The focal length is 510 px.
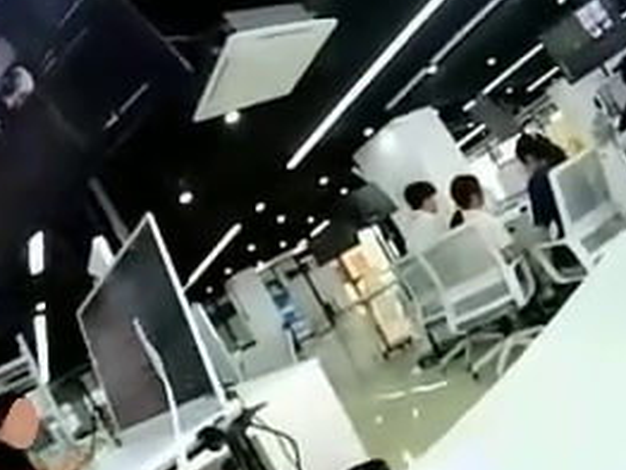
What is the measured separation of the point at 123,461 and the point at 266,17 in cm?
301.9

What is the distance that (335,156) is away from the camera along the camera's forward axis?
556.1 centimetres

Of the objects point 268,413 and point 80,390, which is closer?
point 268,413

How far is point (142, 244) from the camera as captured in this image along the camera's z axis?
1.938ft

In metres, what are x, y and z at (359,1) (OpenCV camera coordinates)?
(0.471, -1.890, 3.779)

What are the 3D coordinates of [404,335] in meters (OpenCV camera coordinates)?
(0.985, 1.005, 5.173)

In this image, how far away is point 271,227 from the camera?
17.324 feet

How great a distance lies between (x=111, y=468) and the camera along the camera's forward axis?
507 mm

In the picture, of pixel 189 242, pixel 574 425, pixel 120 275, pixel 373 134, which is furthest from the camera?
pixel 373 134

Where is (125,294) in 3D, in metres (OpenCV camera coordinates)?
(-0.250, 0.078, 0.639)

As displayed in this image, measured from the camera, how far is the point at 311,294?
5.126 metres

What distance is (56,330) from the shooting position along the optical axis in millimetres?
4622

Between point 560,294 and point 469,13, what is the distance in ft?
11.372

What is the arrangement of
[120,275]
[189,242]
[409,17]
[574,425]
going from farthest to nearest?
[189,242] → [409,17] → [120,275] → [574,425]

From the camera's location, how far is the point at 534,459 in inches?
14.12

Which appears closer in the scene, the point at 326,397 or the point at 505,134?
the point at 326,397

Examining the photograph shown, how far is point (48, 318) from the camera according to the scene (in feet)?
15.212

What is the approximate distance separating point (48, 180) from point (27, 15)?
0.792 ft

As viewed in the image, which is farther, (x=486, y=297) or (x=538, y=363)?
(x=486, y=297)

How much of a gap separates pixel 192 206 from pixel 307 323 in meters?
1.695

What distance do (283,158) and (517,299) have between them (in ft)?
11.514

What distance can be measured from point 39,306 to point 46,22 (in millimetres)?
4885

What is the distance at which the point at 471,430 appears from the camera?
1.607ft
